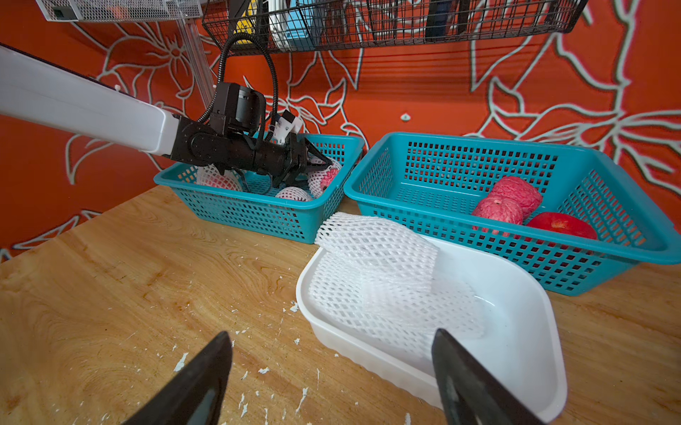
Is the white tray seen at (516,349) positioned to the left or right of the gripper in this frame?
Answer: For the white tray, it's right.
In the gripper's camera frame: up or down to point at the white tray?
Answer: Down, in the image.
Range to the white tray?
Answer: I'd estimate 0.251 m.
